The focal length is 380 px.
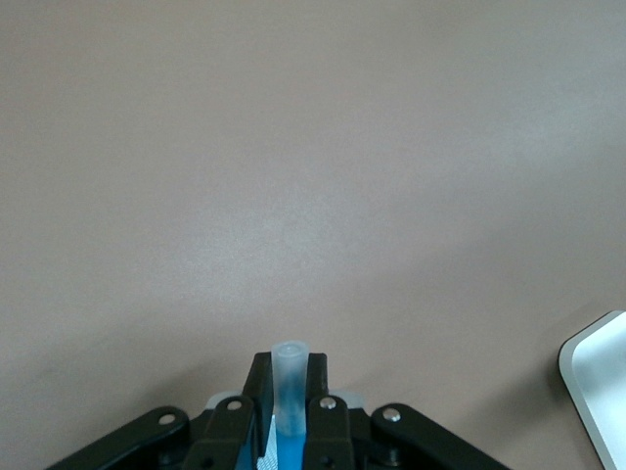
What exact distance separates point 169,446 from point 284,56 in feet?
1.092

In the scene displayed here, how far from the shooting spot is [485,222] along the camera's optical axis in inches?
14.94

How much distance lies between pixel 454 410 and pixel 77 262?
13.33 inches

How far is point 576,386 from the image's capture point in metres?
0.359

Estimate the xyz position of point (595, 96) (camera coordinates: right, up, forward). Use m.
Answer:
(0.333, 0.167, 0.446)

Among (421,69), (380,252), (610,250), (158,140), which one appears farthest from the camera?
(610,250)

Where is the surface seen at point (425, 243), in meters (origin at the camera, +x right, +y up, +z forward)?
(0.105, -0.006, 0.359)

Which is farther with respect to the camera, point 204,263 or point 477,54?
point 477,54

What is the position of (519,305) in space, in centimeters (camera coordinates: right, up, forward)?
(20.4, -6.9, 37.5)

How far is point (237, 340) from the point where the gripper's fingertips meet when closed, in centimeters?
14.9

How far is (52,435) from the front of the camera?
0.260 metres

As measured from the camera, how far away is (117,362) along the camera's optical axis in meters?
0.277

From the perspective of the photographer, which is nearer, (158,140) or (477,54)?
(158,140)

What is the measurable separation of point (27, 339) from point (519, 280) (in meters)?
0.427

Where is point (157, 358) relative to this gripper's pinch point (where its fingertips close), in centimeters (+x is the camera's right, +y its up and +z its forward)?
(-10.8, -3.3, 12.1)

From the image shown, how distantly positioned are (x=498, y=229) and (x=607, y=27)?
320mm

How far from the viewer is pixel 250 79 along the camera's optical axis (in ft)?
1.106

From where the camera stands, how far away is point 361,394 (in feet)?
1.042

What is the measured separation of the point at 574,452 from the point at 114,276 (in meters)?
0.450

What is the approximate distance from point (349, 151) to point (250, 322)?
0.580 ft

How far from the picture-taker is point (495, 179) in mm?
391

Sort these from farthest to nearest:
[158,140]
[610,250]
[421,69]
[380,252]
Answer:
[610,250] > [421,69] > [380,252] > [158,140]

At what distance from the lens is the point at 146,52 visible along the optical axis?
1.038 feet

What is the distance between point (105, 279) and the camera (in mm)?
284

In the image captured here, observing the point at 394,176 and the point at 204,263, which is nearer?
the point at 204,263

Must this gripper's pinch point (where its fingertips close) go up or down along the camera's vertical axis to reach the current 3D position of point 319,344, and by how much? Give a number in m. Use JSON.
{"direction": "down", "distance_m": 0.031}

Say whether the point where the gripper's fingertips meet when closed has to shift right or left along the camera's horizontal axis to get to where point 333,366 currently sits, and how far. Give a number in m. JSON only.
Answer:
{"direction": "right", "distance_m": 0.026}
